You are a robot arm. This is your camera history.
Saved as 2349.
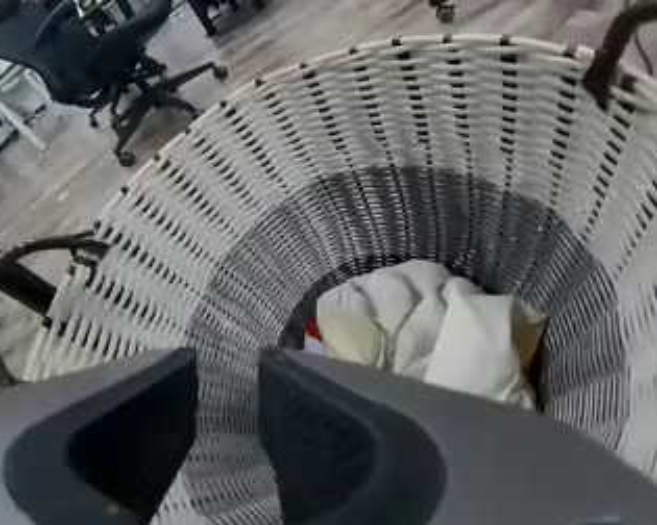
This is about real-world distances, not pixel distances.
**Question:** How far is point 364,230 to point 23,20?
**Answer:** Point 364,230 and point 23,20 are 172.0 cm apart.

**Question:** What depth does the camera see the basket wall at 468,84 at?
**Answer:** In this image, the depth of the basket wall at 468,84 is roughly 21.3 cm.

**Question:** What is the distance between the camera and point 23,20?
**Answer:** The camera sees point 23,20 at a depth of 69.9 cm.

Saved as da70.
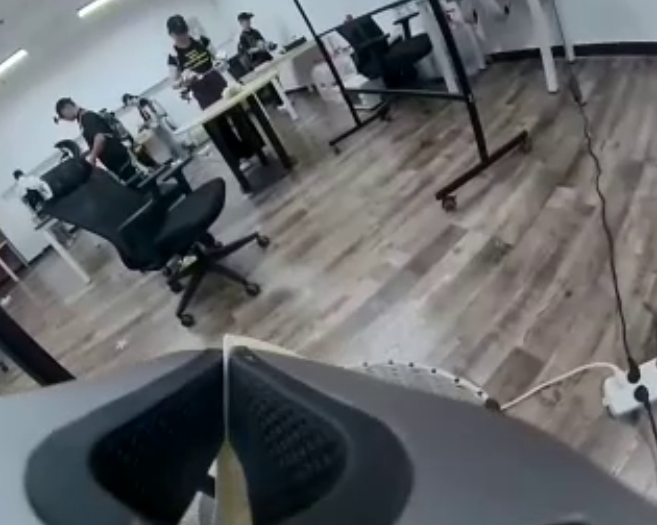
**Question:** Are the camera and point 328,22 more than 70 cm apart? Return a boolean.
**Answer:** true

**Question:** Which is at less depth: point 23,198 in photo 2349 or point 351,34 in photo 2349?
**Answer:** From the camera's viewpoint, the closer of point 23,198 in photo 2349 and point 351,34 in photo 2349 is point 351,34 in photo 2349.

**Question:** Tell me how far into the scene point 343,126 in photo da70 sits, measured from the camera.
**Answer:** In camera coordinates, point 343,126 in photo da70 has a depth of 271.1 cm.

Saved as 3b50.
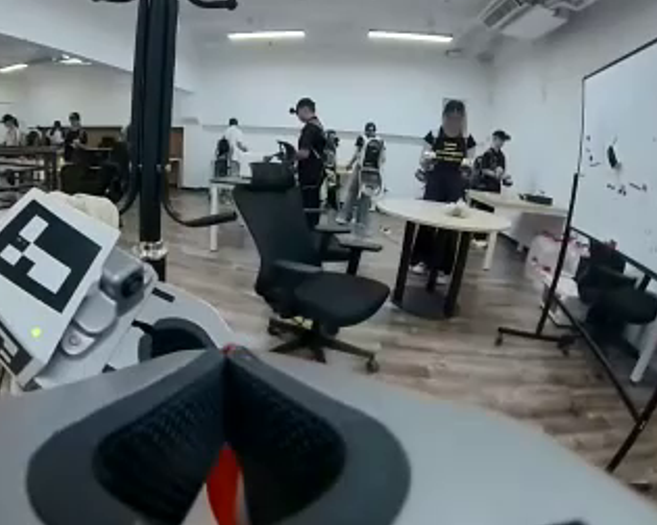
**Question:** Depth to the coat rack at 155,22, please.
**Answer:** The estimated depth of the coat rack at 155,22 from the camera is 28.2 cm.

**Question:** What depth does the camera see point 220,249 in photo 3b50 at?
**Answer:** Measured from the camera, point 220,249 in photo 3b50 is 319.8 cm away.

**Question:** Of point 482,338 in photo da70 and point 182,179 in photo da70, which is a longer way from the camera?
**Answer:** Checking point 482,338 in photo da70 against point 182,179 in photo da70, the farther from the camera turns out to be point 182,179 in photo da70.

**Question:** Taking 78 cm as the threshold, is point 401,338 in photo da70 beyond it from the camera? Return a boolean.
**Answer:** true

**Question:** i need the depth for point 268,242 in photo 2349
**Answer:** Seen from the camera, point 268,242 in photo 2349 lies at a depth of 36.8 cm.

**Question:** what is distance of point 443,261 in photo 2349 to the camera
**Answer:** Point 443,261 in photo 2349 is at a depth of 40.6 cm.

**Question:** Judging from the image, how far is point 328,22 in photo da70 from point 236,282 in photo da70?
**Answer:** The distance separating point 328,22 in photo da70 and point 236,282 in photo da70 is roughly 164.1 cm.

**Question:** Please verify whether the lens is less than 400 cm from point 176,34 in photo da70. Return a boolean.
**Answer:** true

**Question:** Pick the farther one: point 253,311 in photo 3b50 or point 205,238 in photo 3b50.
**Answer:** Checking point 253,311 in photo 3b50 against point 205,238 in photo 3b50, the farther from the camera turns out to be point 205,238 in photo 3b50.

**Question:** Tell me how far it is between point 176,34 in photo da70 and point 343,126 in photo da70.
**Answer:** The distance separating point 176,34 in photo da70 and point 343,126 in photo da70 is roughly 174.1 cm.

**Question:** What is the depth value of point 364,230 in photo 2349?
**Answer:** The camera is separated from point 364,230 in photo 2349 by 41.2 cm.

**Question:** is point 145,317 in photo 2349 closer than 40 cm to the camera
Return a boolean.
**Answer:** true

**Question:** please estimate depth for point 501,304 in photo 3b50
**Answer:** The z-distance from the camera to point 501,304 in photo 3b50 is 274.9 cm.

